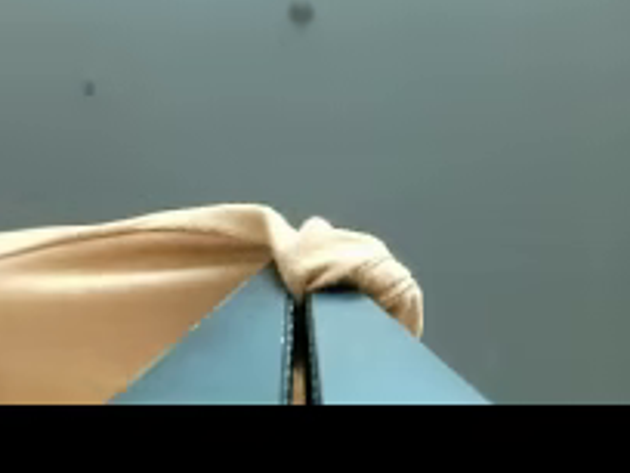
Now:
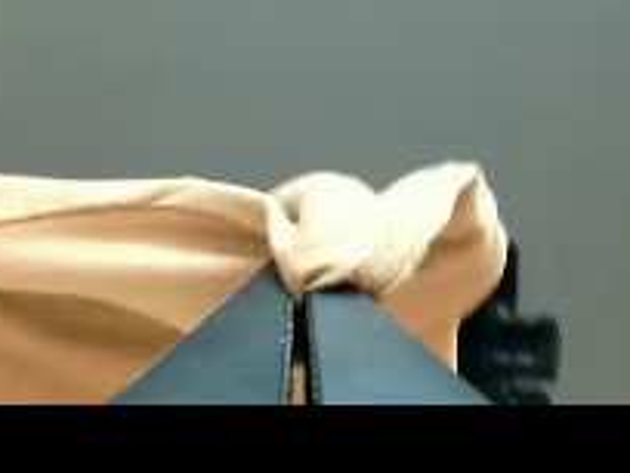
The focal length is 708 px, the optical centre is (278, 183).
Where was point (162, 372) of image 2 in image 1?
on the gripper
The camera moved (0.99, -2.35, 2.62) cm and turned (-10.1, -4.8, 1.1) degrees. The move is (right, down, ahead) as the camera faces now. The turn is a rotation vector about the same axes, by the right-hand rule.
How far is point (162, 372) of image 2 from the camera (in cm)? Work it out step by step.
Match in image 1: it moves with the camera, so can't triangulate
Estimated depth ≈ 10.6 cm
